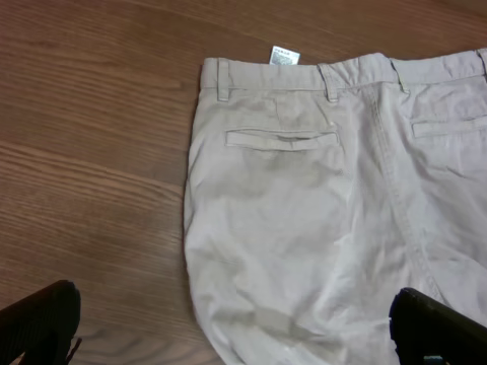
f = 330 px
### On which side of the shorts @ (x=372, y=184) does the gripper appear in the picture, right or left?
left

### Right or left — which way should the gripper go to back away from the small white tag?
left

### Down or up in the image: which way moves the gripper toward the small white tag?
up

